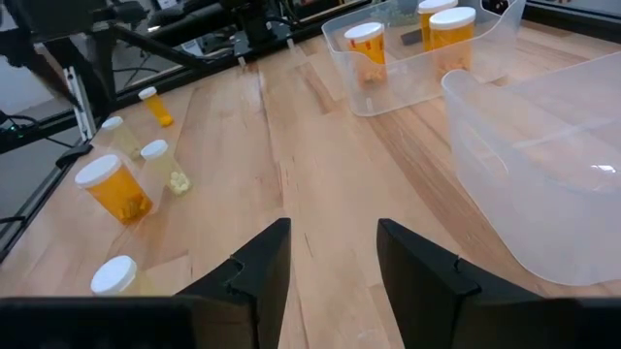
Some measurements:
Query: To avoid a collision with the white cap @ column 114, row 275, should the gripper sidestep left or right?
Result: right
Query: Is the small pale bottle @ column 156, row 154 situated farther than 60 cm from the tips of the gripper's fingers, straight-line?
Result: No
Query: To reach the white cap @ column 114, row 275 in this image, which way should the small pale bottle go vertically?
Result: down
